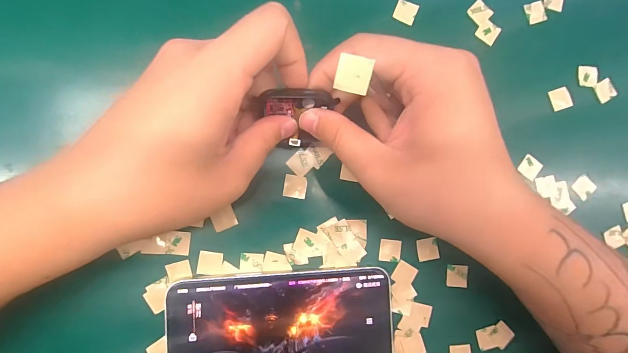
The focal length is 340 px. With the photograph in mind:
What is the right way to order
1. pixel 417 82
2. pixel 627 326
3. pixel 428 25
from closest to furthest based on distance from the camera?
pixel 417 82, pixel 627 326, pixel 428 25

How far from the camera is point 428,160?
0.161 m

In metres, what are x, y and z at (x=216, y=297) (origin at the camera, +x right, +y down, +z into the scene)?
(-0.062, 0.076, 0.211)

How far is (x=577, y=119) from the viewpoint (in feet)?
0.897

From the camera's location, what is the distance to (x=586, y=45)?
0.280 meters

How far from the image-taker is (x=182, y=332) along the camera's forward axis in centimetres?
20.5

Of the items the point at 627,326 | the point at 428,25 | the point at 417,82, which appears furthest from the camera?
the point at 428,25

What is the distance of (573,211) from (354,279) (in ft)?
0.575

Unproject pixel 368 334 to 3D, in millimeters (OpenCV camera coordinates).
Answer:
(36, 105, 227)

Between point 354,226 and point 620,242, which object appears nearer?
point 354,226

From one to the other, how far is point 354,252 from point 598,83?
0.228 meters

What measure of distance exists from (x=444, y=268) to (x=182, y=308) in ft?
0.587

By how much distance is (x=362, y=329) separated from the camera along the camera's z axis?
227 mm

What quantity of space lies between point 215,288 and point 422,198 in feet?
0.447

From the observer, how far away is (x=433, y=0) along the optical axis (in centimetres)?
25.7

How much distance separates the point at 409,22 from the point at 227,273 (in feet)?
0.706

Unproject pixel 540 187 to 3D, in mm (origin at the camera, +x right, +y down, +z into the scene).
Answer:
(166, 8, 263)

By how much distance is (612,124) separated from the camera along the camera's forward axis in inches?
11.01

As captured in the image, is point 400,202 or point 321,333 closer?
point 400,202

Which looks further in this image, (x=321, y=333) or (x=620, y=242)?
(x=620, y=242)

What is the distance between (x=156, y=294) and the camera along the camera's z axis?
0.213 meters

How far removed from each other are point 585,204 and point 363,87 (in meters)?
0.222

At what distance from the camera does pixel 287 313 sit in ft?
0.717
